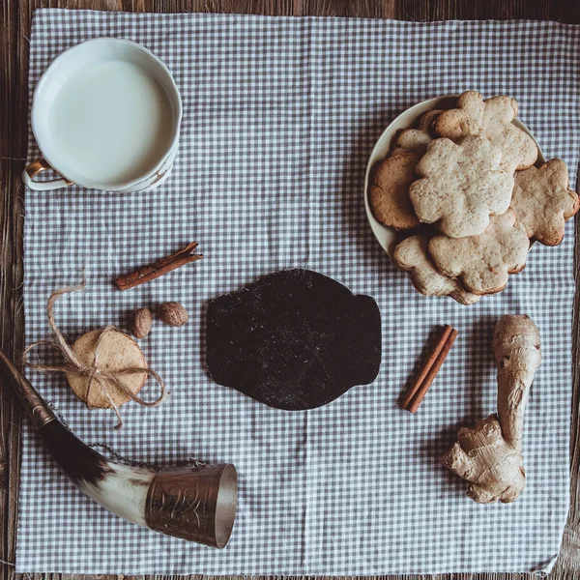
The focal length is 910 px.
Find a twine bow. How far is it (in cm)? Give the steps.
Pixel: (94, 368)
Edge pixels: (47, 316), (156, 405)
Size in the image = sqrt((156 - 47)^2 + (405 - 316)^2) = 141 px
True size ≈ 10.7 cm
Depth = focal length * true size / size in the image = 910 * 10.7 / 141 = 69.1 cm
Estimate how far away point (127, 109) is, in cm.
66.8
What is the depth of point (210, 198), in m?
0.727
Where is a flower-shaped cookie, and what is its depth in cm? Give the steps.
Pixel: (461, 186)
Edge pixels: (420, 220), (500, 152)
Size in the image = sqrt((500 - 420)^2 + (220 - 152)^2) = 105 px
True size ≈ 7.7 cm
Depth = focal length * true size / size in the image = 910 * 7.7 / 105 = 66.7 cm
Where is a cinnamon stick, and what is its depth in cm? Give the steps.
Pixel: (159, 268)
Edge pixels: (117, 286), (197, 245)
Size in the image = sqrt((197 - 117)^2 + (286 - 245)^2) = 90 px
True size ≈ 7.1 cm
Depth = focal length * true size / size in the image = 910 * 7.1 / 90 = 71.8 cm
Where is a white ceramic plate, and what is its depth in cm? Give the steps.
Pixel: (386, 147)
Edge pixels: (366, 215), (455, 95)
Size in the image = sqrt((455 - 366)^2 + (215 - 95)^2) = 149 px
True size ≈ 11.5 cm
Depth = focal length * true size / size in the image = 910 * 11.5 / 149 = 70.2 cm
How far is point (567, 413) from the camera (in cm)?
73.9
